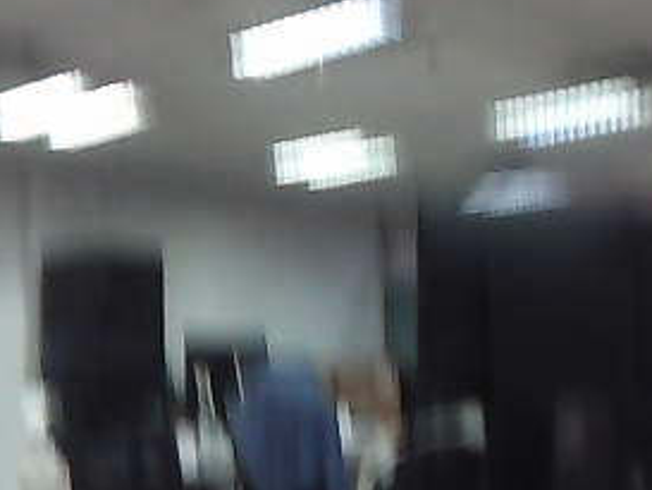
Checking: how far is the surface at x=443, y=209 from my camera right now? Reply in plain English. The surface at x=443, y=209 appears at a camera distance of 119.6 centimetres.
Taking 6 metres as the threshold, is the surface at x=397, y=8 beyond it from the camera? No.
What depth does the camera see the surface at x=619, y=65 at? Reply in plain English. Looking through the camera, the surface at x=619, y=65 is about 428.5 centimetres away.
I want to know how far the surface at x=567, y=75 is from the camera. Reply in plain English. The range from the camera to the surface at x=567, y=75 is 441.9 centimetres.
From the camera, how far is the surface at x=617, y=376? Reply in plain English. The surface at x=617, y=376 is at a depth of 121.9 centimetres.
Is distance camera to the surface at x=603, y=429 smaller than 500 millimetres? No.
